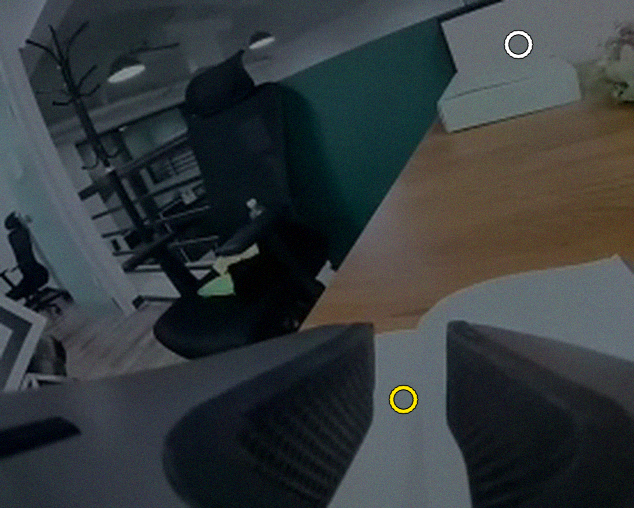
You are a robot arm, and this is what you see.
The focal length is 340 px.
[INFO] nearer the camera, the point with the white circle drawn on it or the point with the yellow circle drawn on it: the point with the yellow circle drawn on it
